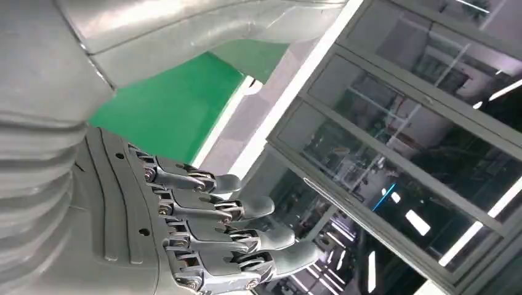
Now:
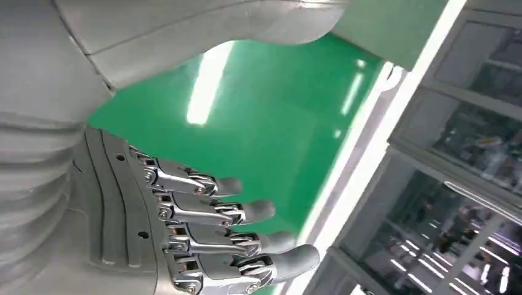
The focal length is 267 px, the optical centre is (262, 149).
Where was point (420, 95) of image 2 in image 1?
[295, 107]
